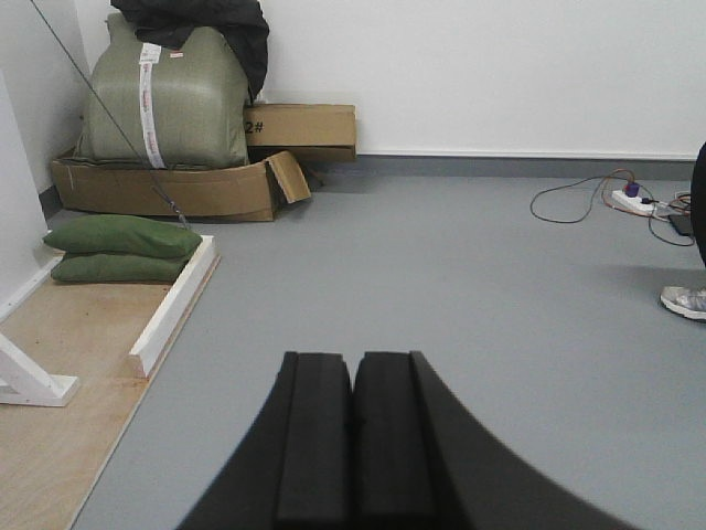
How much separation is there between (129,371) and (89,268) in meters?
0.508

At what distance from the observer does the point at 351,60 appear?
8.146 ft

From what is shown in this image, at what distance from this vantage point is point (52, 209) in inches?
91.26

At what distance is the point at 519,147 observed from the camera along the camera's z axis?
262.2 centimetres

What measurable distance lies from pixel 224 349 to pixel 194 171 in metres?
0.851

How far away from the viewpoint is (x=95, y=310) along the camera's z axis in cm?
168.8

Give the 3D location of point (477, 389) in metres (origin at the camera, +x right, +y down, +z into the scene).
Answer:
(0.319, 0.366, 1.410)

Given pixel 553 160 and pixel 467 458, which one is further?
pixel 553 160

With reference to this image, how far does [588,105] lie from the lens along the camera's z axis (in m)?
2.499

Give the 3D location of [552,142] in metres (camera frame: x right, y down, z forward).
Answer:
(0.941, -0.491, 2.600)

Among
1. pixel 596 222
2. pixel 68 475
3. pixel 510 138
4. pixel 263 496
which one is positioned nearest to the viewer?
pixel 263 496

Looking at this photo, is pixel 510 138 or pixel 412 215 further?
pixel 510 138

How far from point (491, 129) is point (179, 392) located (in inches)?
73.31

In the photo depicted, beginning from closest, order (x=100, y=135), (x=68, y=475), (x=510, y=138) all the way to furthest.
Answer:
(x=68, y=475) → (x=100, y=135) → (x=510, y=138)

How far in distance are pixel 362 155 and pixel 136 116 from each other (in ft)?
3.487

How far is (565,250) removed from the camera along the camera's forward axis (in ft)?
6.763

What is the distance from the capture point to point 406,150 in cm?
267.2

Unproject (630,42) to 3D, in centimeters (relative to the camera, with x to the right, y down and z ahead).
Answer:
(118.2, -87.2, 235.5)

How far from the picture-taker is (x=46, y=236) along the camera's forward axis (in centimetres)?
179.2

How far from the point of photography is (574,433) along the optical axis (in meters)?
1.284

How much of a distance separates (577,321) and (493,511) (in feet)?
5.696

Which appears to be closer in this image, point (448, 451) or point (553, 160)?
point (448, 451)

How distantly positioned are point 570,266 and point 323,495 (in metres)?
2.026
